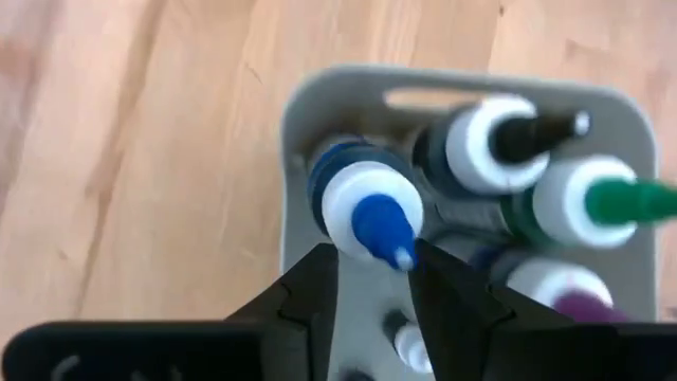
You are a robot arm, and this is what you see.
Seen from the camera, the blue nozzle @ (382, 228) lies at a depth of 79 mm.
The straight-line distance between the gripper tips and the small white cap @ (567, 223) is 58 mm.
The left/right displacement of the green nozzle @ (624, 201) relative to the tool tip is 64 mm right.
